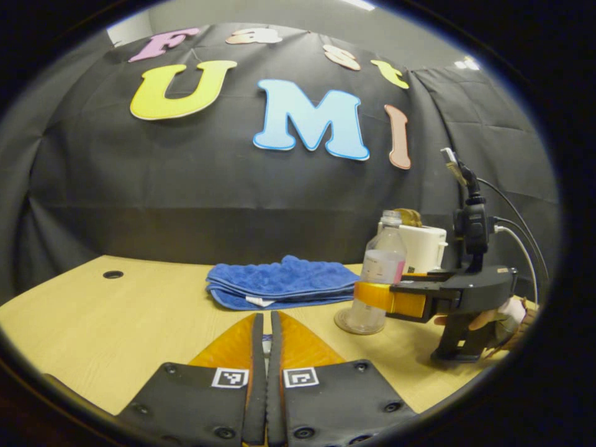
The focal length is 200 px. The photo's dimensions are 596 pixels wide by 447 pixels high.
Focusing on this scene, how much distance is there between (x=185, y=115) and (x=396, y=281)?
656mm

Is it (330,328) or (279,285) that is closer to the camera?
(330,328)

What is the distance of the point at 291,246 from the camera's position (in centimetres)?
57.7

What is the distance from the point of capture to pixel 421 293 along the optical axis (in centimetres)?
15.5

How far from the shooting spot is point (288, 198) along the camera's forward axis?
1.828 feet

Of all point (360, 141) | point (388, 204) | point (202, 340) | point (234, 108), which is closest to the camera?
point (202, 340)

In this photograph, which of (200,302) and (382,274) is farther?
(200,302)

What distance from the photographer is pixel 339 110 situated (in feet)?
1.908

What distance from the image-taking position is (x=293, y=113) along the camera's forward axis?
53.9cm

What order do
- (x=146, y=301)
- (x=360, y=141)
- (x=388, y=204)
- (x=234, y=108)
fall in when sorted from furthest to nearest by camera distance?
(x=388, y=204) → (x=360, y=141) → (x=234, y=108) → (x=146, y=301)

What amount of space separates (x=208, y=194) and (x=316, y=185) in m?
0.310

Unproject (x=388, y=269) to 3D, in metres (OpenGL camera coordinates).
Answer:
(0.119, -0.065, -0.232)

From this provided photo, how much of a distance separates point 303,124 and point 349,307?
57.3cm

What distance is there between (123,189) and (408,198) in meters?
0.981

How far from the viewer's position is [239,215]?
51.8 centimetres

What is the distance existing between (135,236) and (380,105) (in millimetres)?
1038

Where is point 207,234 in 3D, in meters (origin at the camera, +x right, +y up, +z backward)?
(-0.243, -0.035, -0.497)

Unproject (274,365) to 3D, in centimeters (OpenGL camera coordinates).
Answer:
(-0.8, -7.5, -7.0)

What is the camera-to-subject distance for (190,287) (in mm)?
370

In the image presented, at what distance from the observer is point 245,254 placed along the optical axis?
1.765 feet

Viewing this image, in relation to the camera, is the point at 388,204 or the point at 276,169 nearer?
the point at 276,169

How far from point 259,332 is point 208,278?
292mm

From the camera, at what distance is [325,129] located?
57.4 cm
